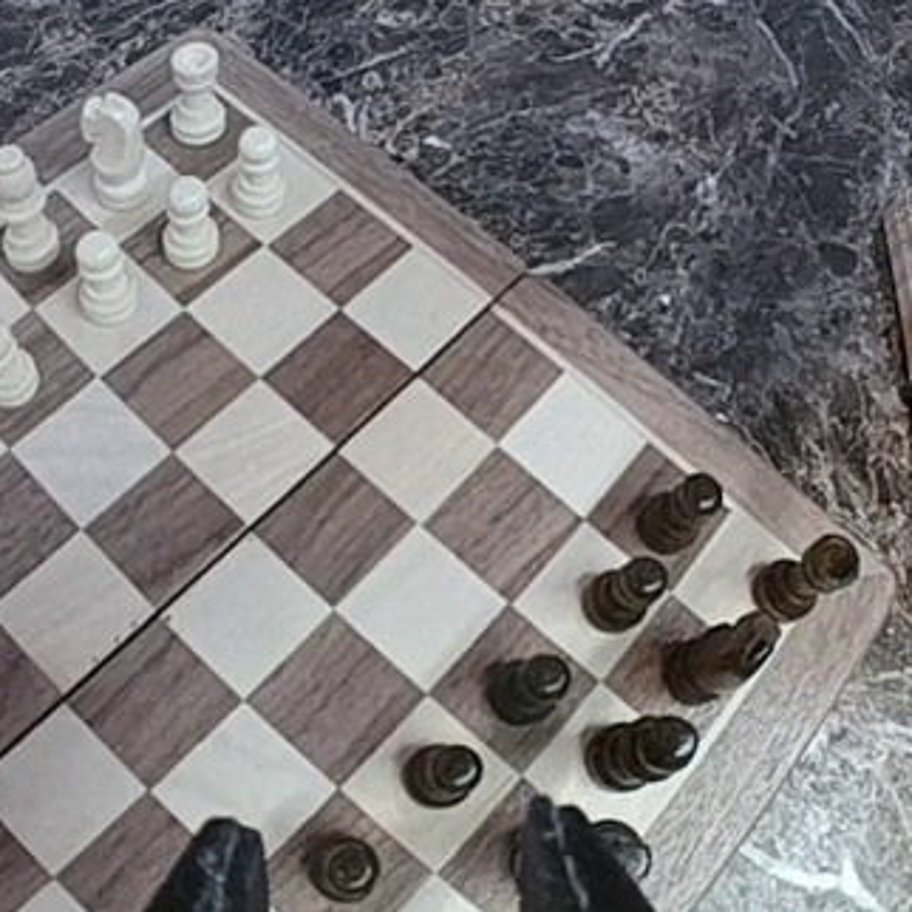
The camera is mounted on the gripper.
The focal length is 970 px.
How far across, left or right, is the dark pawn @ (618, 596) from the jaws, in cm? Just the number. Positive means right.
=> 5.4
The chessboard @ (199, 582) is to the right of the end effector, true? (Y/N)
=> N
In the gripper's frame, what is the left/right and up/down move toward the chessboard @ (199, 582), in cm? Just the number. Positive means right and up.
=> [-4.4, -5.7]
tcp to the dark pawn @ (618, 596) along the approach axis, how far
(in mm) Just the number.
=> 109
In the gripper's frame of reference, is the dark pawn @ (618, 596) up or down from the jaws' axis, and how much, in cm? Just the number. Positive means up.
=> -5.4
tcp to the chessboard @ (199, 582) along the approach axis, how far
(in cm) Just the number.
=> 11.9
